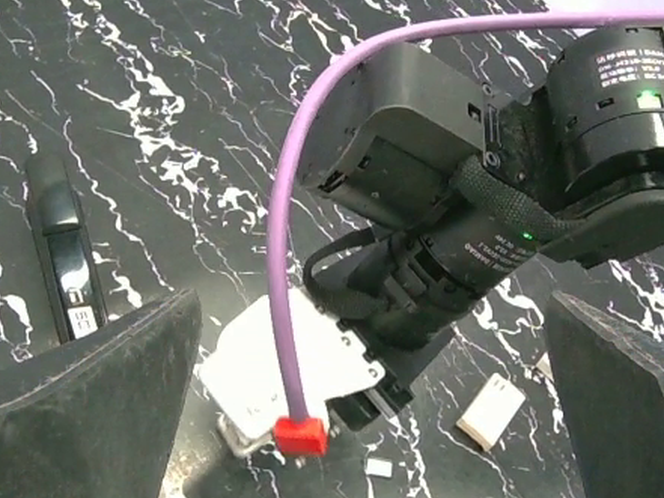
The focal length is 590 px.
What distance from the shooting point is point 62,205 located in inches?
16.23

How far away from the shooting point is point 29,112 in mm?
508

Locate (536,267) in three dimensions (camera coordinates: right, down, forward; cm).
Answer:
(20.1, 1.8, 56.5)

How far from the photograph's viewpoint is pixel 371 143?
218 mm

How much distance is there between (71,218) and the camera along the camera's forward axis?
412mm

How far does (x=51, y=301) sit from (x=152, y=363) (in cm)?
33.5

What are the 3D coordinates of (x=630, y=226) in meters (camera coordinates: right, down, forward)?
(0.108, -0.008, 0.205)

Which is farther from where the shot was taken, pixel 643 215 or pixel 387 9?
pixel 387 9

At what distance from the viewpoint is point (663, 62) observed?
0.204 meters

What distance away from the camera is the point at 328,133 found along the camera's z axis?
0.233m

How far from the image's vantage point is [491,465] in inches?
17.84

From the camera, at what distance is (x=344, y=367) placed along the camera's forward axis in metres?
0.282

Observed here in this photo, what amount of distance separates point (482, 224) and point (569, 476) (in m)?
0.319

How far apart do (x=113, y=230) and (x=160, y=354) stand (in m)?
0.374

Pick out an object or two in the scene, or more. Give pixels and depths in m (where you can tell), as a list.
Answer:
- purple cable (405, 36)
- red plug (301, 434): 0.225 m

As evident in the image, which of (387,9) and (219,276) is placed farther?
(387,9)

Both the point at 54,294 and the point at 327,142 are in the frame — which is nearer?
the point at 327,142

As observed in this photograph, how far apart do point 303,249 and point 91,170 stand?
18.4 cm
